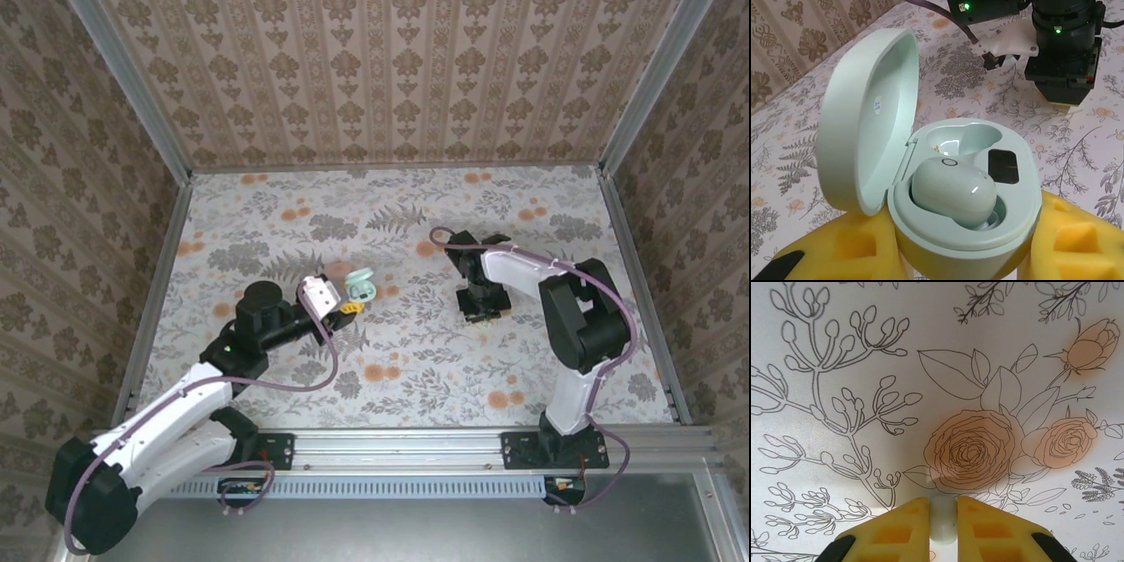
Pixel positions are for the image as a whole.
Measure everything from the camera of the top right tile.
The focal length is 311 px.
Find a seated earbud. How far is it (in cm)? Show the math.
Location: (951, 195)
Endpoints: (915, 171), (995, 206)
Apparent size = √((995 - 915)² + (206 - 171)²) = 87 px
Physical size ≈ 2.1 cm
Distance from the camera = focal length × physical size / apparent size = 311 × 2.1 / 87 = 7.5 cm
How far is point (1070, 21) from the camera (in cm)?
27.5
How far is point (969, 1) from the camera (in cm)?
26.8
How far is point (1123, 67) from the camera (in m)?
0.428
